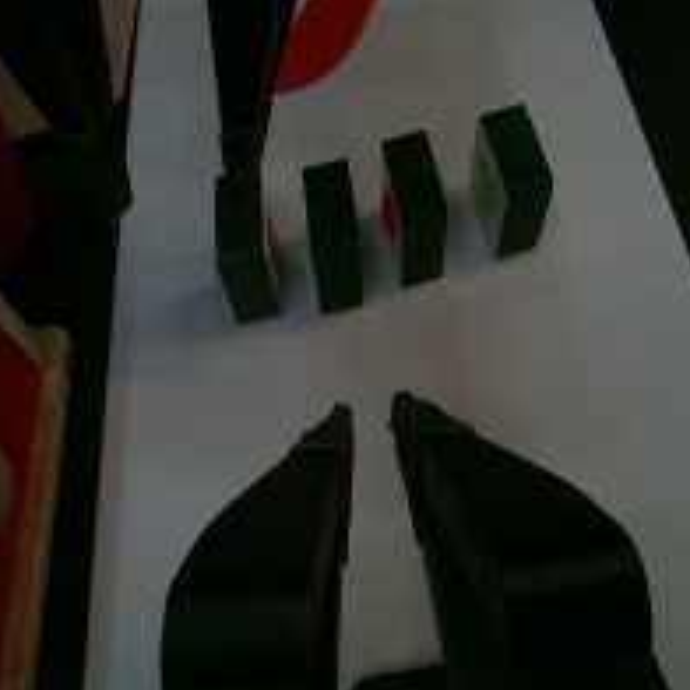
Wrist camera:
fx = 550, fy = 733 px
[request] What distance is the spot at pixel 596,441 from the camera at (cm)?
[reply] 20.2 cm
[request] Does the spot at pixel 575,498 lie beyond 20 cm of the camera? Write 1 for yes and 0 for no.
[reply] 0
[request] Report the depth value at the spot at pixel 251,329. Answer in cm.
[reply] 23.6 cm
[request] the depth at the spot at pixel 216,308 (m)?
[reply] 0.242 m
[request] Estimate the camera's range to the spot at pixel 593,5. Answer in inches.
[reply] 11.3 in
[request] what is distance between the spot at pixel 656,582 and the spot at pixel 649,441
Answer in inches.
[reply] 1.5 in
